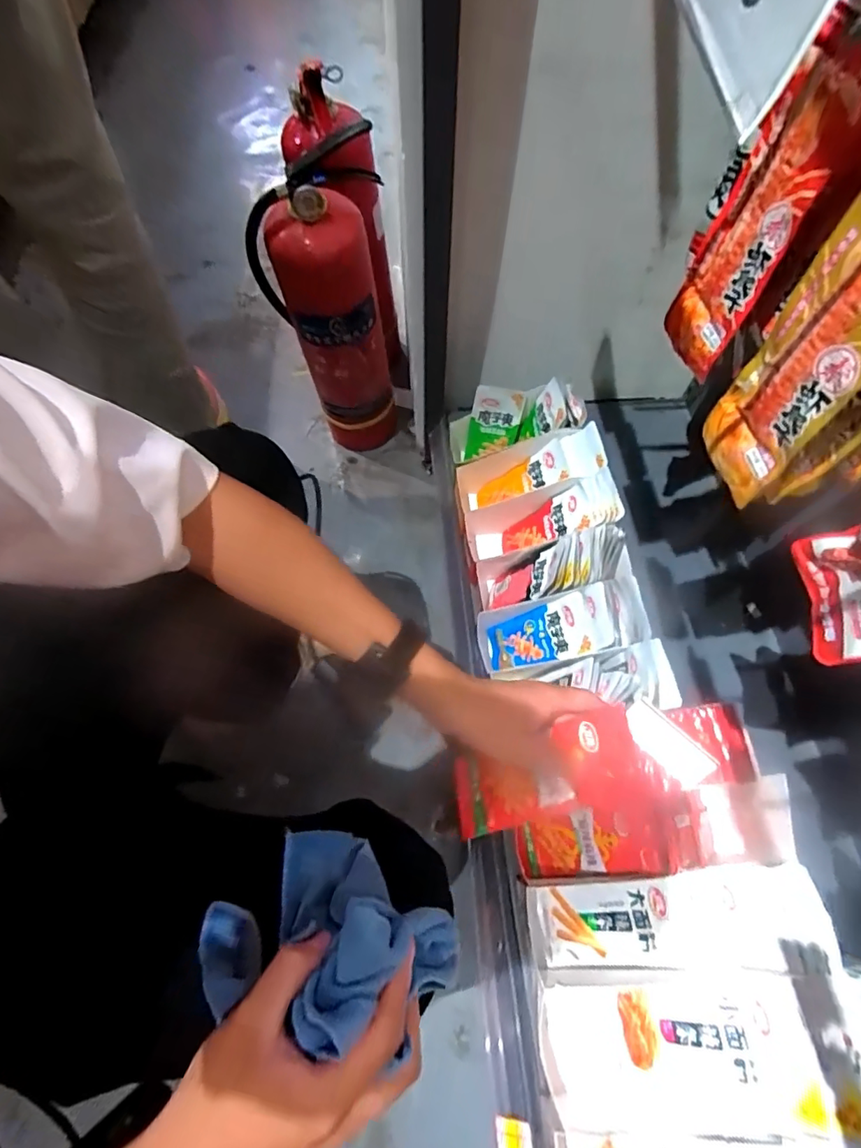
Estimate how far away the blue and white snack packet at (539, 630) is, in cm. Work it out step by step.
Edge pixels: (480, 652), (614, 615)
Real size ≈ 16.4 cm
Size in the image = √((614 − 480)² + (652 − 615)²) = 139 px
Focal length ≈ 520 px
Distance = focal length × real size / size in the image = 520 × 16.4 / 139 = 61.4 cm
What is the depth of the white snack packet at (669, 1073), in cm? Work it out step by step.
Edge pixels: (542, 1062), (819, 1062)
Real size ≈ 24.8 cm
Size in the image = 819 − 542 = 277 px
Distance = focal length × real size / size in the image = 520 × 24.8 / 277 = 46.6 cm
